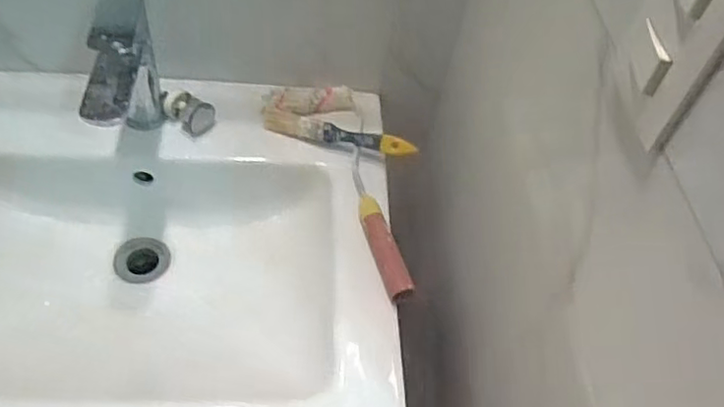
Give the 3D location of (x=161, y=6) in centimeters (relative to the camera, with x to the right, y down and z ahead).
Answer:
(-23.8, -23.4, 76.2)

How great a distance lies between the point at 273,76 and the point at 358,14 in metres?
0.128

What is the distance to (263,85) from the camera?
78.2 cm

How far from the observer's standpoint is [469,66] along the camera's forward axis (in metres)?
0.793

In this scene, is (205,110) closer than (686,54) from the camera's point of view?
No

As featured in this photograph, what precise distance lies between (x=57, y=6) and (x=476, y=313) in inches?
23.43

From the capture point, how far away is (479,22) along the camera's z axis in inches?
30.07

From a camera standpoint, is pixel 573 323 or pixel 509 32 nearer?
pixel 573 323

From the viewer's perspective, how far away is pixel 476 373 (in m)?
0.708

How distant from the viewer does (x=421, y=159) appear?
87.0cm

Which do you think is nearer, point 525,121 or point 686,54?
point 686,54

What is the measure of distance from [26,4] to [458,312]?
0.618m

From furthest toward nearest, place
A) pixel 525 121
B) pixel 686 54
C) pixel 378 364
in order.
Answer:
1. pixel 525 121
2. pixel 378 364
3. pixel 686 54

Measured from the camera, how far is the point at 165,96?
743mm

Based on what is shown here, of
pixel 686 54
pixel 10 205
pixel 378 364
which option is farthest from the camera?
pixel 10 205

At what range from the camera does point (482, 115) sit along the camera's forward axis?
0.812 metres

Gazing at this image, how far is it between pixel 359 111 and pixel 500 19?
19.9 centimetres

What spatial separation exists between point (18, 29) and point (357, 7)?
394 mm

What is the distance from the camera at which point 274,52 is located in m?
0.784

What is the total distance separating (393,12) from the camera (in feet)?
2.523

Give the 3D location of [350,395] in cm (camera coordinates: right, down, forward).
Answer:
(-1.0, 17.7, 58.9)

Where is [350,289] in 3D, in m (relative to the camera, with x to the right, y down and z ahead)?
(-0.011, 0.086, 0.644)

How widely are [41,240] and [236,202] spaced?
219mm
